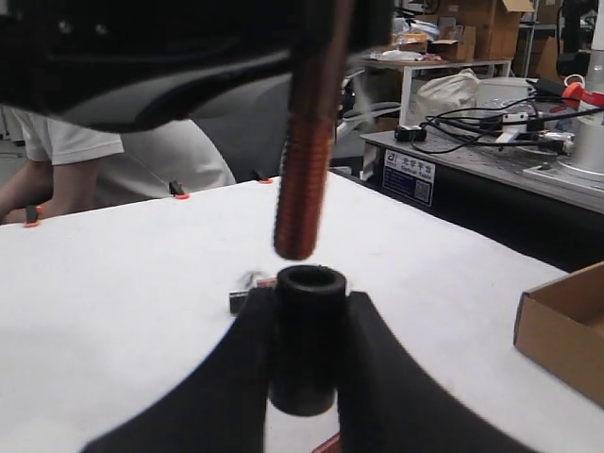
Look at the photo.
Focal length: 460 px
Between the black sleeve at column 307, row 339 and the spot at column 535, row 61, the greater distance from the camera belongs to the spot at column 535, row 61.
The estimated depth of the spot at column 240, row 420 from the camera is 66 mm.
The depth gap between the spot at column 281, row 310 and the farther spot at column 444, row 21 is 3429 mm.
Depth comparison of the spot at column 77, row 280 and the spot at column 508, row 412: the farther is the spot at column 77, row 280.
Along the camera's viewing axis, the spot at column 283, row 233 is 114 mm out.
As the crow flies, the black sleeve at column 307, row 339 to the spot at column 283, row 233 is 26 mm.
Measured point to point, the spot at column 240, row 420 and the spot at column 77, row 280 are 467 mm apart.
